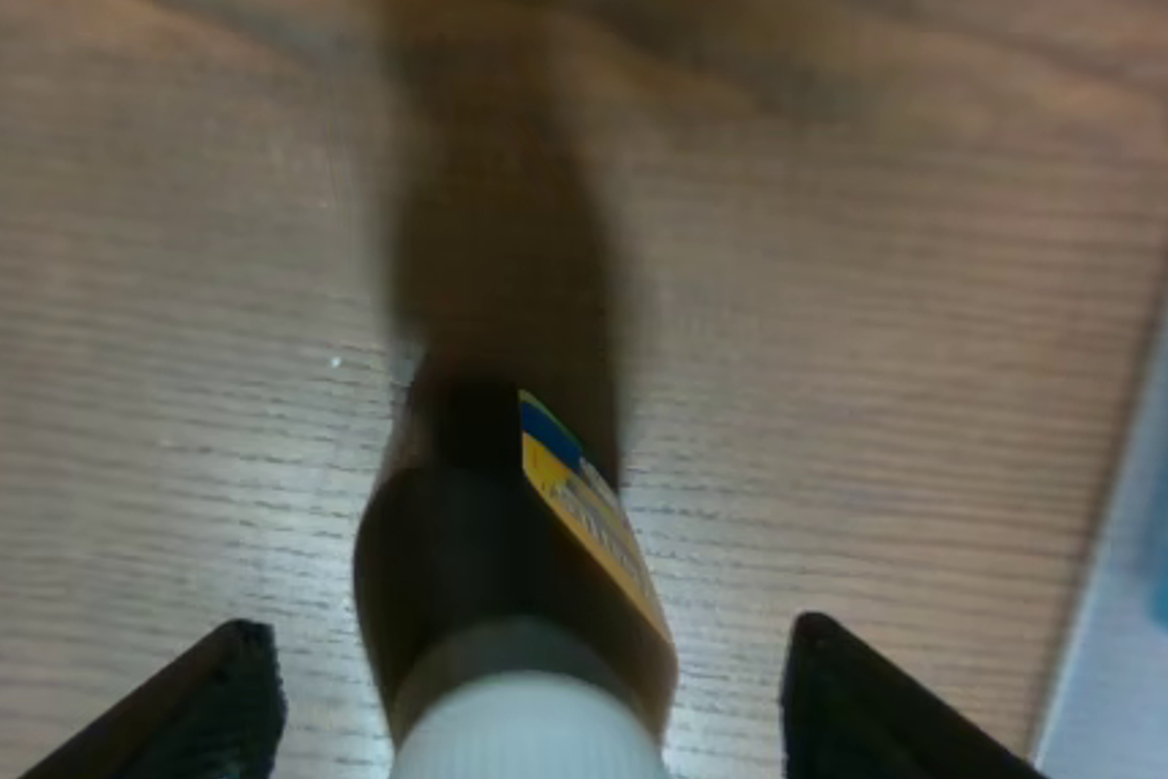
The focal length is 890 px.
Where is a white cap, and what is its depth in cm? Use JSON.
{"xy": [529, 755], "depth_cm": 7.6}
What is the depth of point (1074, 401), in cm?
17.8
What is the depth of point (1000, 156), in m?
0.166
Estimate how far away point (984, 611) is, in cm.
18.8
